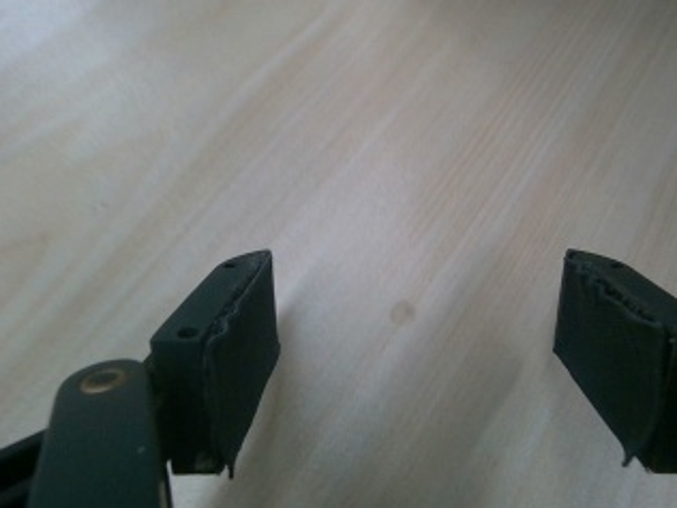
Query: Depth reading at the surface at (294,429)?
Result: 4.2 inches
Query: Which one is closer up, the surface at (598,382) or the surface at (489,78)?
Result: the surface at (598,382)
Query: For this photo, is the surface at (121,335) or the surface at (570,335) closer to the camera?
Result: the surface at (570,335)
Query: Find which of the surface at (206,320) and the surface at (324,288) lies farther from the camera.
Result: the surface at (324,288)
